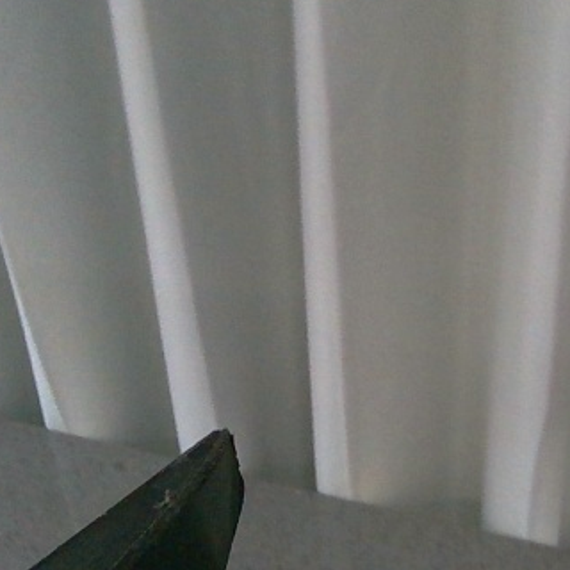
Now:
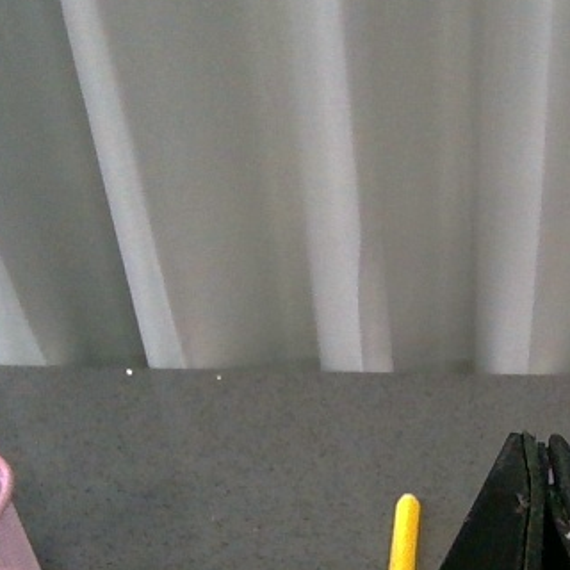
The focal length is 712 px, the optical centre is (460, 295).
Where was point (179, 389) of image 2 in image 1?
[341, 523]
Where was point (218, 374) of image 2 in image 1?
[381, 514]
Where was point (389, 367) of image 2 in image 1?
[553, 540]
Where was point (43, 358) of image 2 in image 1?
hidden
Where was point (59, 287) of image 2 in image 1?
[250, 399]
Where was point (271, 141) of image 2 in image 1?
[469, 294]
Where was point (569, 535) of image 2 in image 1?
on the gripper
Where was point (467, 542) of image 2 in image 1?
on the gripper
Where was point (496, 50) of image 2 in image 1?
out of view
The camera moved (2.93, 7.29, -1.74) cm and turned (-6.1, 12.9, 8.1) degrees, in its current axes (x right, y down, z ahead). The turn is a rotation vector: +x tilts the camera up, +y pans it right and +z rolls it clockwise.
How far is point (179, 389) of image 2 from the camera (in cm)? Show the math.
Same point in image 1: (341, 523)
Lens distortion: small
Corrected for the turn = (341, 523) rotated by (6.1, -12.9, -8.1) degrees = (204, 479)
Parallax in y = 479 - 389 = 90 px
Pixels from centre = 479 - 295 = 184 px
Depth = (focal length * move down - pixels from centre * move ahead) / parallax = (712 * 7.29 - 184 * (-1.74)) / 90 = (5190.48 - (-320.16)) / 90 = 5510.64 / 90 = 61.2 cm
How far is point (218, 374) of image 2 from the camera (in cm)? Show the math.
Same point in image 1: (381, 514)
Lens distortion: small
Corrected for the turn = (381, 514) rotated by (6.1, -12.9, -8.1) degrees = (244, 462)
Parallax in y = 462 - 374 = 88 px
Pixels from centre = 462 - 295 = 167 px
Depth = (focal length * move down - pixels from centre * move ahead) / parallax = (712 * 7.29 - 167 * (-1.74)) / 88 = (5190.48 - (-290.58)) / 88 = 5481.06 / 88 = 62.3 cm
